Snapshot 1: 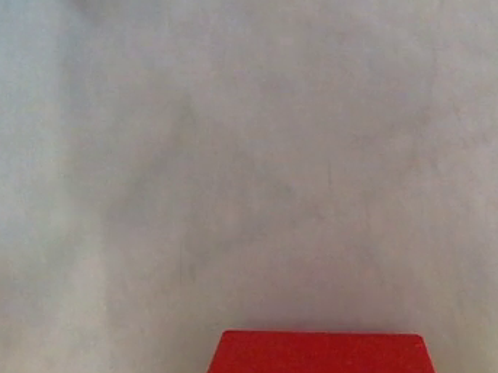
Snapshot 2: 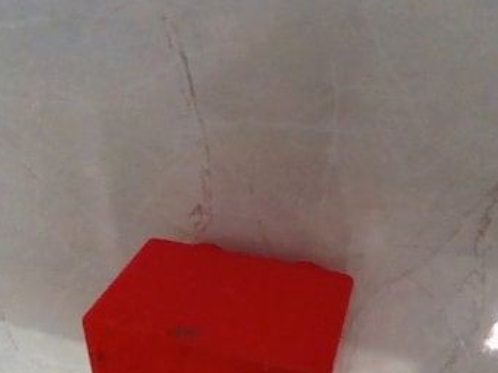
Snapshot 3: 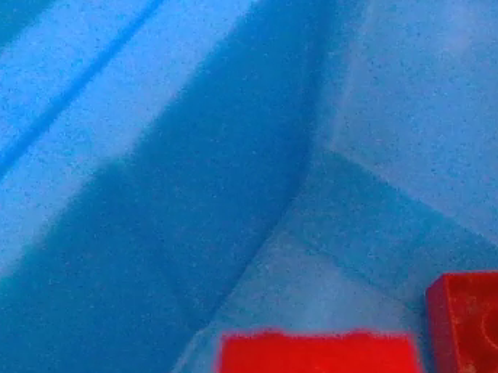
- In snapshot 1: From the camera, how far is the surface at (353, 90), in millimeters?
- ~86 millimetres
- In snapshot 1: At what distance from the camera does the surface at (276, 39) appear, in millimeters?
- ~87 millimetres
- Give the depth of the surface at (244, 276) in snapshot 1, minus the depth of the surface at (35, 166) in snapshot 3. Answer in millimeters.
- 20 millimetres
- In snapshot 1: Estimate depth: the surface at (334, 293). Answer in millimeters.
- ~91 millimetres
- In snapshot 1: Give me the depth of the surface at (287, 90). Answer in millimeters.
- ~88 millimetres
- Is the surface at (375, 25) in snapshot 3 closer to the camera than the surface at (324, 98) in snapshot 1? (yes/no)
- No
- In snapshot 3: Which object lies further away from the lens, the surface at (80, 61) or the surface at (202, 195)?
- The surface at (202, 195)
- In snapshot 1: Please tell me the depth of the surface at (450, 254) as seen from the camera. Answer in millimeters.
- ~88 millimetres
